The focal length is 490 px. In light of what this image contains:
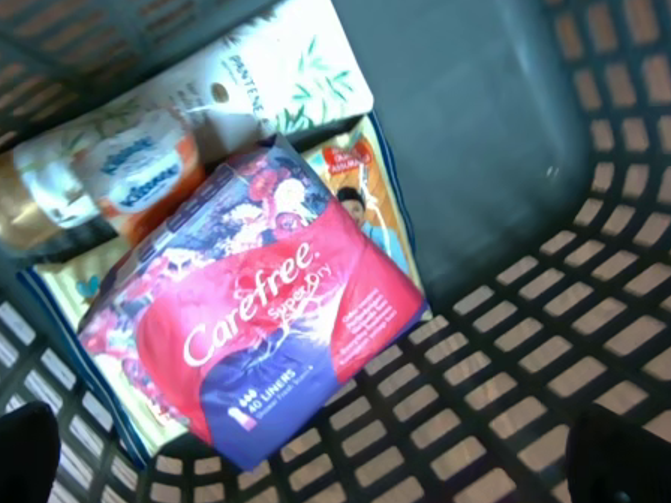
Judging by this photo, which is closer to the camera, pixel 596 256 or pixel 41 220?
pixel 41 220

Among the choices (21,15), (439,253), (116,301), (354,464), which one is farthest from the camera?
(439,253)

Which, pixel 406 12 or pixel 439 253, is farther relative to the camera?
pixel 439 253

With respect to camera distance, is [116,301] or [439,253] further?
[439,253]

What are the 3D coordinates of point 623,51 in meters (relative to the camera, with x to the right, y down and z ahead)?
(0.165, -0.115, 0.289)

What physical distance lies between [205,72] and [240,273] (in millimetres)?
105

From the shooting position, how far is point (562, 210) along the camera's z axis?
0.35 meters

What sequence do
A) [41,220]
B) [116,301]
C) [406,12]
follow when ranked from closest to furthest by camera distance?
[116,301] < [41,220] < [406,12]

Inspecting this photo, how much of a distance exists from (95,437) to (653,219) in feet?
1.17

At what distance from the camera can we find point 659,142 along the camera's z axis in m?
0.30

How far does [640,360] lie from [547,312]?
0.06 m

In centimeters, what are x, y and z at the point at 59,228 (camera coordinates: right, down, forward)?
(-14.2, -1.2, 23.9)

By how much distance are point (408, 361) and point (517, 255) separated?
0.362ft

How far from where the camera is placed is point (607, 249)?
1.031ft

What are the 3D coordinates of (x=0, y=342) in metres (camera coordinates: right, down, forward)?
(-0.174, 0.047, 0.239)

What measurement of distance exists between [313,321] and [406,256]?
0.11 meters

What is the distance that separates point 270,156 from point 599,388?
0.637 ft

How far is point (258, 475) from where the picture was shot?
0.970 feet

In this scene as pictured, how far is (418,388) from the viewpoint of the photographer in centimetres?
29.7

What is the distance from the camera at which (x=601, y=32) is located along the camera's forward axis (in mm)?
292

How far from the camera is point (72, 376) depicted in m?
0.28

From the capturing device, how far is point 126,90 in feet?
0.81

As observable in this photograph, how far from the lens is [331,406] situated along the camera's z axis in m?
0.32
